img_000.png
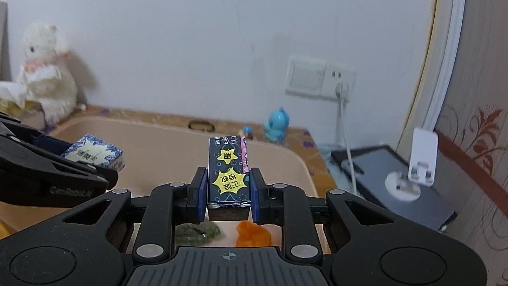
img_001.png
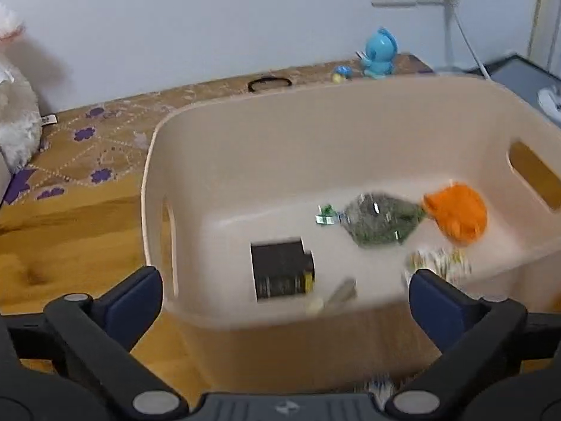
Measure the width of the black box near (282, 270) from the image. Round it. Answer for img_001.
~0.04 m.

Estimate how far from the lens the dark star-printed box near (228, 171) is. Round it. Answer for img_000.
~0.13 m.

